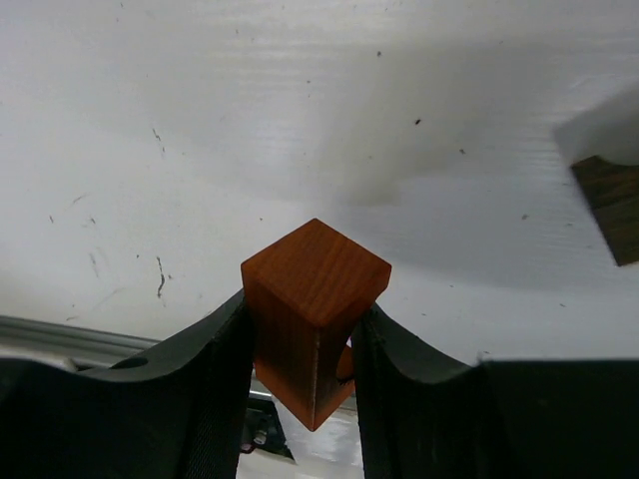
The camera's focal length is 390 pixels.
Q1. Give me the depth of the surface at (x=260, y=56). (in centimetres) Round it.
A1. Looks like 15 centimetres.

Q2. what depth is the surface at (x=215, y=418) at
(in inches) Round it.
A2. Its depth is about 3 inches.

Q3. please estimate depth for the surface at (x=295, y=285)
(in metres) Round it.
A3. Looks like 0.09 metres.

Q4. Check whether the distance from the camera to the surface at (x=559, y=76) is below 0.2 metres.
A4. yes

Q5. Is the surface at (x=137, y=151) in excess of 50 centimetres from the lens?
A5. no

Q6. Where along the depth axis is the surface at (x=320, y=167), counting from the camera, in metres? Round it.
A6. 0.17 metres or so.

